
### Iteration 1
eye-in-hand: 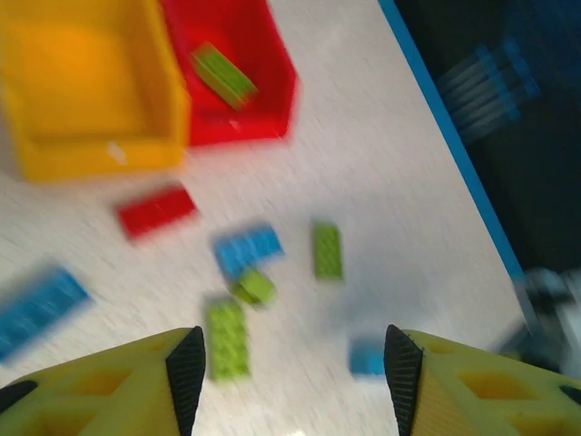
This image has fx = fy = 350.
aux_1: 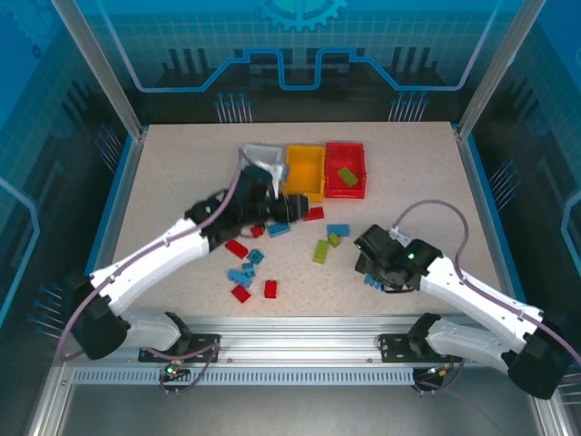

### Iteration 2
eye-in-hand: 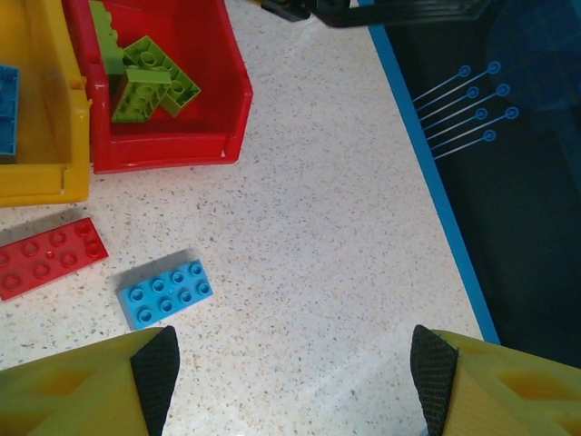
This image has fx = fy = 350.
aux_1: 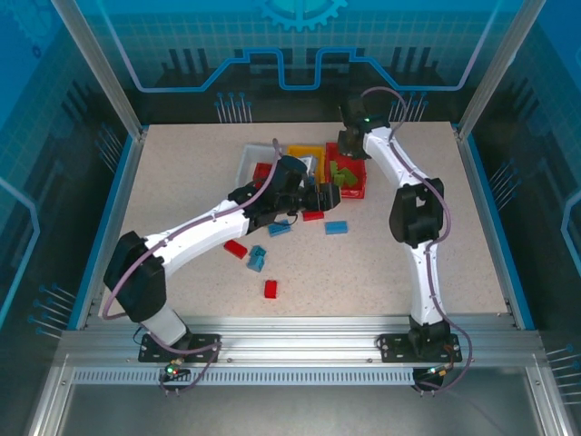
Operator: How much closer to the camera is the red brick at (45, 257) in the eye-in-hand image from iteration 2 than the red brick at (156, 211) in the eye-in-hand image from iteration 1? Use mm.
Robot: 79 mm
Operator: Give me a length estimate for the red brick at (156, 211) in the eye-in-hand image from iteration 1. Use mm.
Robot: ~63 mm
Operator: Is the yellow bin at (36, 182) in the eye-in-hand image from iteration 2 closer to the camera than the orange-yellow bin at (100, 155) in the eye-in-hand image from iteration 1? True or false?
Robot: True
